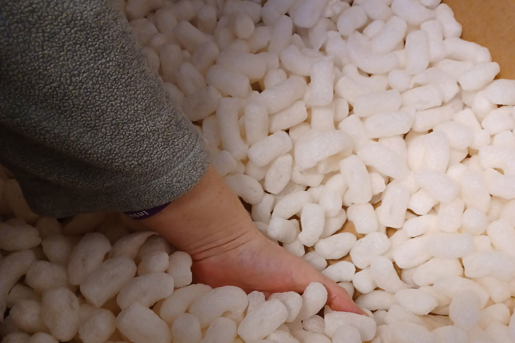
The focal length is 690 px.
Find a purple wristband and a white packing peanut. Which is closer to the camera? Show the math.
Purple wristband: pixel (146, 212), depth ≈ 45.3 cm
White packing peanut: pixel (231, 127), depth ≈ 52.1 cm
Compare the depths: 45.3 < 52.1
Closer: purple wristband
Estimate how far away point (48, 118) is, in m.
0.38
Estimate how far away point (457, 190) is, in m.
0.50
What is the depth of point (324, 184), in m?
0.54
